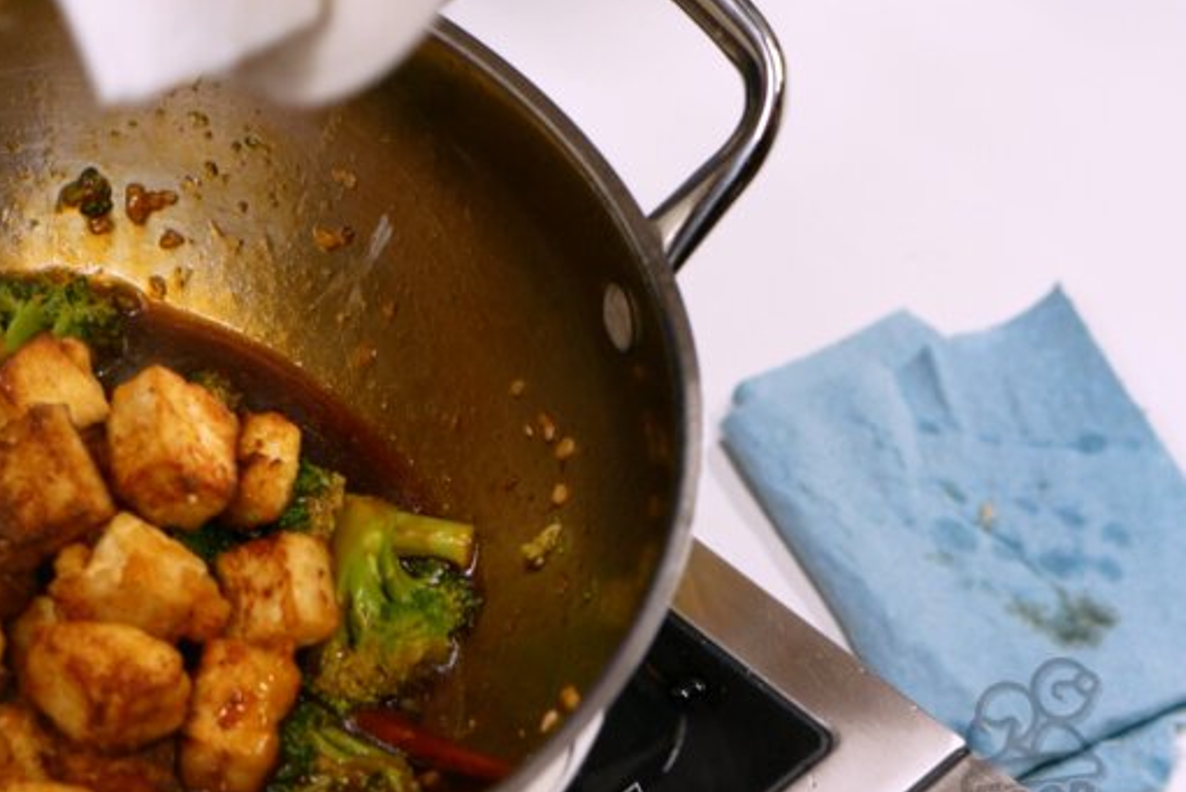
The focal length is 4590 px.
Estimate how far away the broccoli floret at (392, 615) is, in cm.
92.1
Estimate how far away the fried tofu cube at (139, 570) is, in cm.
90.9
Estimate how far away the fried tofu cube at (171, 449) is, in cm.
92.7
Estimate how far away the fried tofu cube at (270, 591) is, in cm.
91.2
